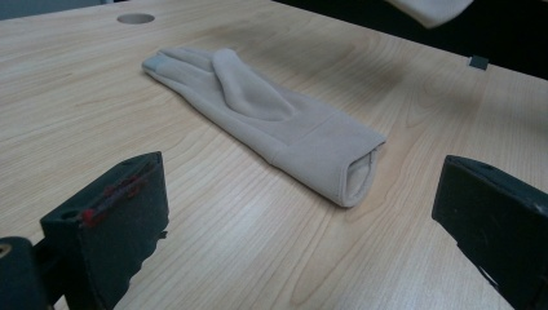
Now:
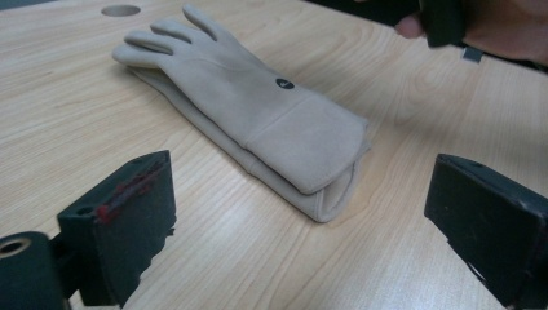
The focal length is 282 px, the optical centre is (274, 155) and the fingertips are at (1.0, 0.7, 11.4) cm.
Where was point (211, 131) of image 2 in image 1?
[231, 128]
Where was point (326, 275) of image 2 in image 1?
[347, 267]
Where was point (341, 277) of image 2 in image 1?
[362, 269]
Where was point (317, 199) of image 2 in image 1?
[340, 185]
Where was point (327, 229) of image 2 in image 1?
[345, 223]
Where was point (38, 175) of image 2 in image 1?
[60, 168]
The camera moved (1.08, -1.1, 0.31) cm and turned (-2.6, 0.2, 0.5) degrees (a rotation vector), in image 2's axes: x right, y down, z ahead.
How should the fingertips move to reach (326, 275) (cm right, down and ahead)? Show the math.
Match in image 1: (347, 267)
Lens distortion: small
With the camera's turn undone = (347, 267) rotated by (2.6, -0.2, -0.5) degrees = (346, 252)
Parallax in y = 252 - 275 = -23 px
Pixels from centre = 252 - 155 = 97 px
Depth = (focal length * move down - pixels from centre * move ahead) / parallax = (282 * (-1.1) - 97 * 0.31) / (-23) = (-310.2 - 30.07) / (-23) = -340.27 / (-23) = 14.8 cm
Right of the camera = (x - centre x) * depth / focal length = (326 - 274) * 14.8 / 282 = 2.7 cm
Down from the camera = (y - centre y) * depth / focal length = (275 - 155) * 14.8 / 282 = 6.3 cm
Offset = (right, down, depth) - fingertips = (2.7, 6.3, 14.8) - (1.0, 0.7, 11.4) = (1.7, 5.6, 3.4) cm
Would closing now pinch that exact spot? no
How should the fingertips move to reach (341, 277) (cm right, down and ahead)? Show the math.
Match in image 1: (362, 269)
Lens distortion: small
With the camera's turn undone = (362, 269) rotated by (2.6, -0.2, -0.5) degrees = (360, 254)
Parallax in y = 254 - 277 = -23 px
Pixels from centre = 254 - 155 = 99 px
Depth = (focal length * move down - pixels from centre * move ahead) / parallax = (282 * (-1.1) - 99 * 0.31) / (-23) = (-310.2 - 30.69) / (-23) = -340.89 / (-23) = 14.8 cm
Right of the camera = (x - centre x) * depth / focal length = (341 - 274) * 14.8 / 282 = 3.5 cm
Down from the camera = (y - centre y) * depth / focal length = (277 - 155) * 14.8 / 282 = 6.4 cm
Offset = (right, down, depth) - fingertips = (3.5, 6.4, 14.8) - (1.0, 0.7, 11.4) = (2.5, 5.7, 3.4) cm
Would closing now pinch that exact spot? no
